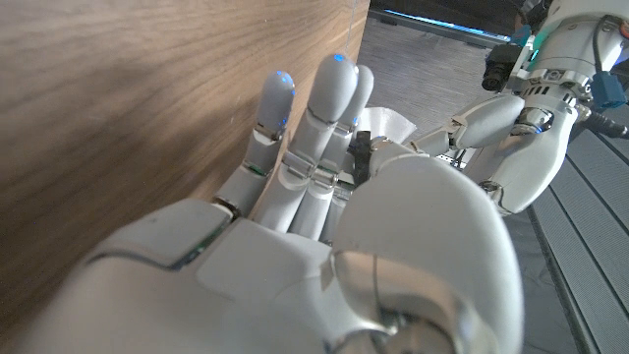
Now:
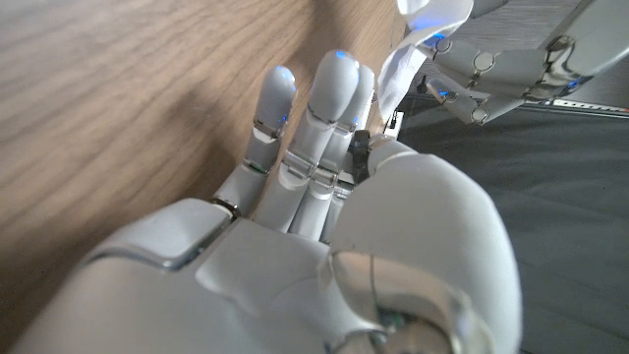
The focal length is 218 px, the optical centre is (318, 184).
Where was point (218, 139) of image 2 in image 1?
[121, 154]
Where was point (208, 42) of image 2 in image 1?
[123, 53]
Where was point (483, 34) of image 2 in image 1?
[413, 101]
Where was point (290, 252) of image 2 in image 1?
moved
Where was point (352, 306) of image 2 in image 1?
moved
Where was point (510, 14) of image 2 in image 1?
[432, 90]
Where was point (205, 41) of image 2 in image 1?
[119, 52]
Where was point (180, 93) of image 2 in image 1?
[71, 99]
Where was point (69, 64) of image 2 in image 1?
out of view
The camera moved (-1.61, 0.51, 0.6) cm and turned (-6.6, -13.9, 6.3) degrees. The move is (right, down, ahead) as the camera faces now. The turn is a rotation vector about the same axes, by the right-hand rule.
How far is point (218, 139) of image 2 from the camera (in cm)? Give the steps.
Same point in image 1: (121, 154)
Lens distortion: small
With the camera's turn undone = (121, 154) rotated by (6.6, 13.9, -6.3) degrees = (196, 151)
Disparity in x = 196 - 218 = -22 px
Pixels from centre = 196 - 318 = -122 px
Depth = (focal length · move right - pixels from centre · move ahead) / disparity = (218 · (-1.61) - (-122) · 0.6) / (-22) = (-350.98 - (-73.2)) / (-22) = -277.78 / (-22) = 12.6 cm
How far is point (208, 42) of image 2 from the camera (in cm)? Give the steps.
Same point in image 1: (123, 53)
Lens distortion: small, but non-square pixels can throw off triangulation
Depth by eye ≈ 10.6 cm
